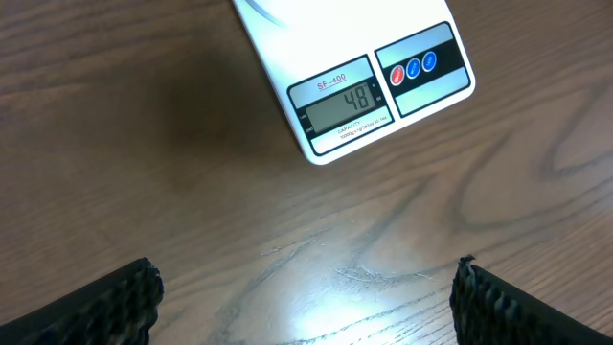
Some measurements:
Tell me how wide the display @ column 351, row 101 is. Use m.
0.020
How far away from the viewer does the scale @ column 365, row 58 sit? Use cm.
23.2
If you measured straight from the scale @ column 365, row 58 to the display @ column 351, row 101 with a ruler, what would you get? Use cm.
3.3
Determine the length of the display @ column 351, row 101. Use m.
0.050
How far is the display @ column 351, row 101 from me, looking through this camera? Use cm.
23.1
